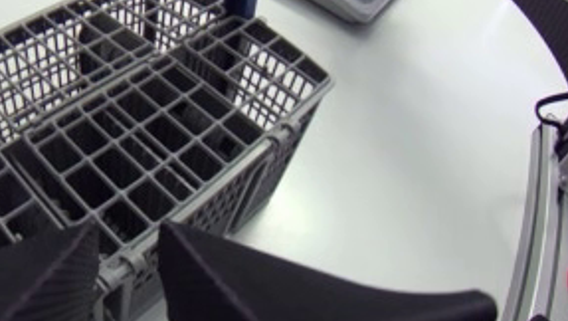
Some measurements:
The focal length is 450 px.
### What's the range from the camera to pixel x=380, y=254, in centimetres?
roughly 33.7 cm

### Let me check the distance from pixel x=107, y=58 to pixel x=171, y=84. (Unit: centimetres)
roughly 4.8 cm

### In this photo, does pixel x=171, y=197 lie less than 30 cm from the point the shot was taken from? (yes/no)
yes

